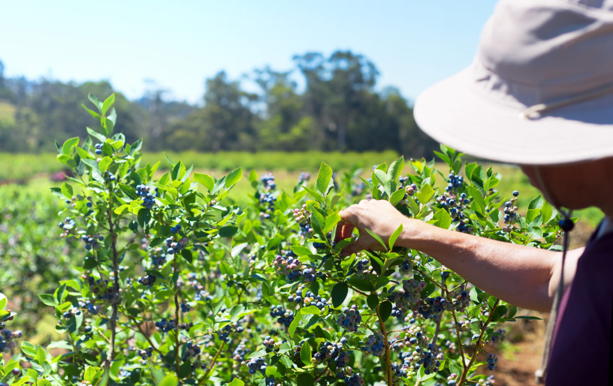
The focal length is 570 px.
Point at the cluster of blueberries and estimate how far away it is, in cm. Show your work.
Position in the image: (307, 299)
Endpoints: (287, 296), (327, 303)
Span in pixels = √((327 − 287)² + (303 − 296)²) = 41 px
Actual span ≈ 7.3 cm
Distance = focal length × actual span / span in pixels = 570 × 7.3 / 41 = 101.5 cm
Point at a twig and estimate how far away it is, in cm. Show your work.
Position in the image: (115, 285)
Endpoints: (108, 371), (111, 189)
Span in pixels = √((111 − 108)² + (371 − 189)²) = 182 px
Actual span ≈ 38.8 cm
Distance = focal length × actual span / span in pixels = 570 × 38.8 / 182 = 121.5 cm
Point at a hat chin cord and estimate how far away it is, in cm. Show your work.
Position in the image: (559, 291)
Endpoints: (539, 168), (543, 383)
Span in pixels = √((543 − 539)² + (383 − 168)²) = 215 px
Actual span ≈ 29.4 cm
Distance = focal length × actual span / span in pixels = 570 × 29.4 / 215 = 77.9 cm
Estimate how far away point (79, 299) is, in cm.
124.4
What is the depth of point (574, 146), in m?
0.68
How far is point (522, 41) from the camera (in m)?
0.70
